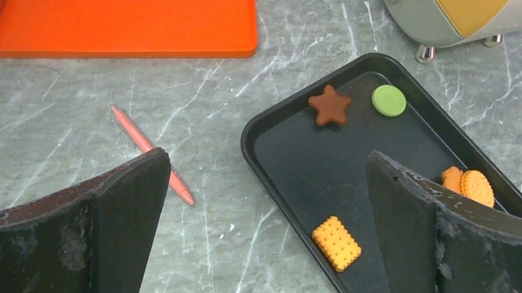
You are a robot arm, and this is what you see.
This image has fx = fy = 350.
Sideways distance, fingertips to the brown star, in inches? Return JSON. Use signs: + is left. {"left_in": -2.6}
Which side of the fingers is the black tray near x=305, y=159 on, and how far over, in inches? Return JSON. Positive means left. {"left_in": -1.3}
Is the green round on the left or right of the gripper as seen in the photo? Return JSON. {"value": "right"}
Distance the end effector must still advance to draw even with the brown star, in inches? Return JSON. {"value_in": 7.5}
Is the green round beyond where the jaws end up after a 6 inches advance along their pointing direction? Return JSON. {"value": true}
